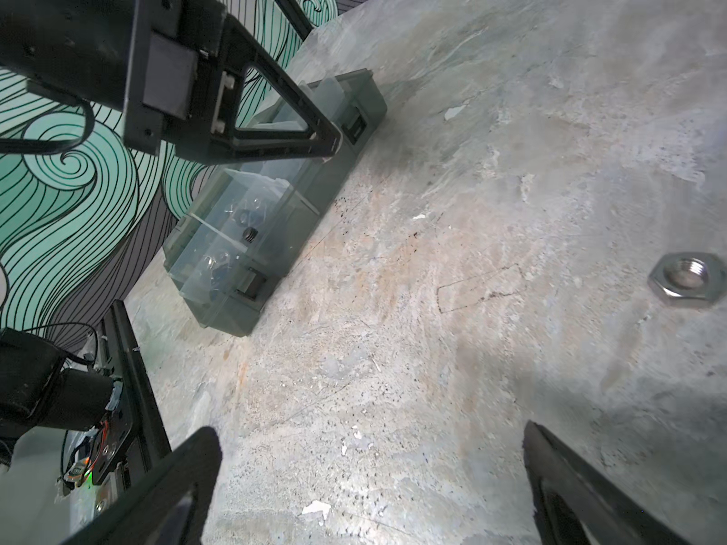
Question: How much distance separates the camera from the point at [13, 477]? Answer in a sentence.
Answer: Its depth is about 509 millimetres.

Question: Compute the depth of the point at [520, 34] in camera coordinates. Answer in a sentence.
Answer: I'd estimate 282 millimetres.

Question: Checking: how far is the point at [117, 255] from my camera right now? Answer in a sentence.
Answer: That's 632 millimetres.

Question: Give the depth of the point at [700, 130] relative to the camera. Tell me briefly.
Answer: Approximately 160 millimetres.

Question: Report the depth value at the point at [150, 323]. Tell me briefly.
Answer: Maybe 484 millimetres.

